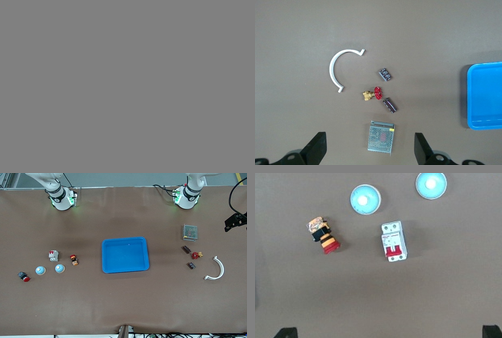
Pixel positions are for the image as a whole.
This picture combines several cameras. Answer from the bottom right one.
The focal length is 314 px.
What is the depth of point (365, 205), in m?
0.640
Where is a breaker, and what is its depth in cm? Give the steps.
Pixel: (393, 241)
Opposite edges: (390, 222), (397, 260)
Apparent span = √((397 - 390)² + (260 - 222)²) = 39 px
Real span ≈ 7.8 cm
Depth = focal length × real span / apparent span = 314 × 7.8 / 39 = 62.8 cm
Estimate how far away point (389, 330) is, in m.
0.702
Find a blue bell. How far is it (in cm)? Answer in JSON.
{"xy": [364, 198], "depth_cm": 63.8}
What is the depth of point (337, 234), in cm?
68.5
